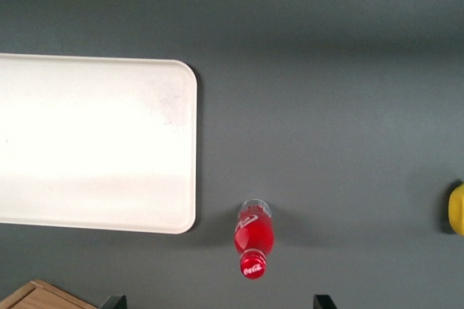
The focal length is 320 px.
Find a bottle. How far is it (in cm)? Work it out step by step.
Pixel: (253, 231)
Endpoints: (234, 239), (273, 239)
Size in pixels = 273 - 234 = 39 px
Physical size ≈ 5.0 cm
Distance from the camera = focal length · physical size / size in pixels = 320 · 5.0 / 39 = 41.0 cm
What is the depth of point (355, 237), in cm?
51.1
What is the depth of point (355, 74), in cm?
45.2
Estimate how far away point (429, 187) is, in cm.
48.6
